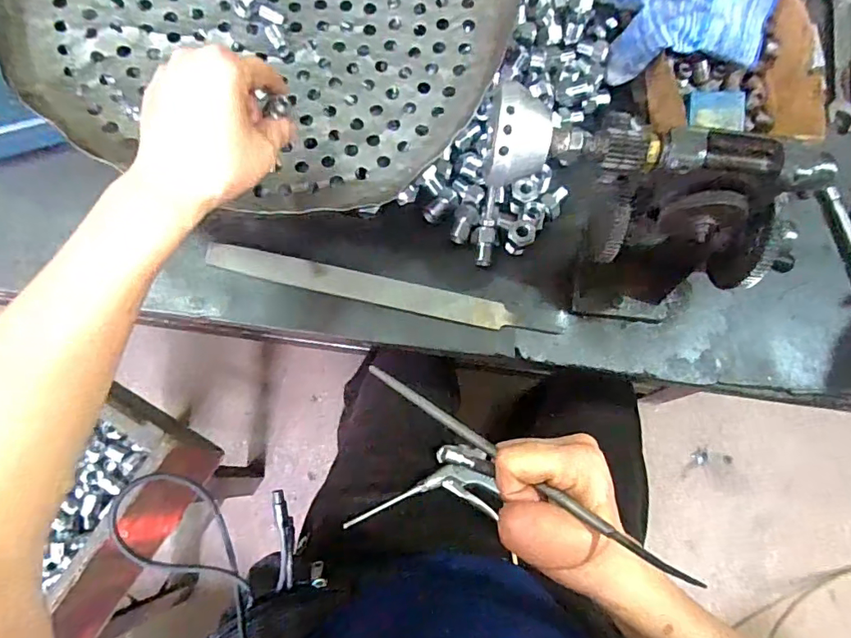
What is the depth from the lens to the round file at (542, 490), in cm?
28.9
